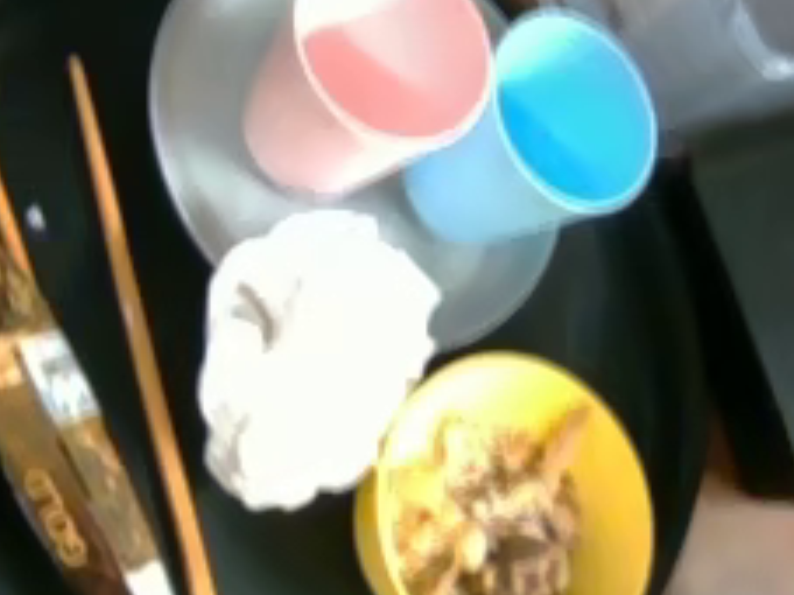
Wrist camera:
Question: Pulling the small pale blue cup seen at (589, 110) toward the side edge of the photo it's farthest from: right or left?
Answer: left

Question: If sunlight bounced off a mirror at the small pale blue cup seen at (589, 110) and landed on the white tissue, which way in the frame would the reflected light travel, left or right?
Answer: left

